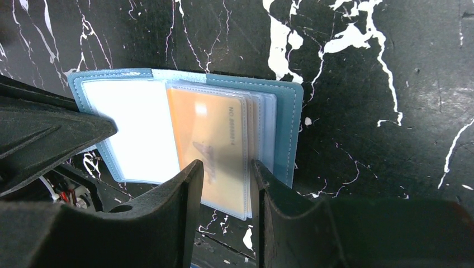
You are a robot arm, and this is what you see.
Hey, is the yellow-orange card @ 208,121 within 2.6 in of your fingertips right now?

yep

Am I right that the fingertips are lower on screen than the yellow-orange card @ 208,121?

yep

